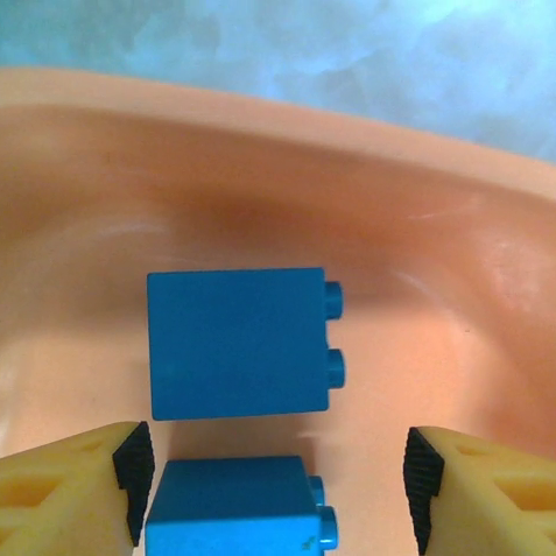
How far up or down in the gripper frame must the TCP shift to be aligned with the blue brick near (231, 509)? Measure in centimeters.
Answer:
down: 1.9 cm
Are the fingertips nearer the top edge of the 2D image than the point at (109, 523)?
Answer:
yes
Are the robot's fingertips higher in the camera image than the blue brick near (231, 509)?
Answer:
yes
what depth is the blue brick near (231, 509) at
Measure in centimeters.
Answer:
10.2 cm
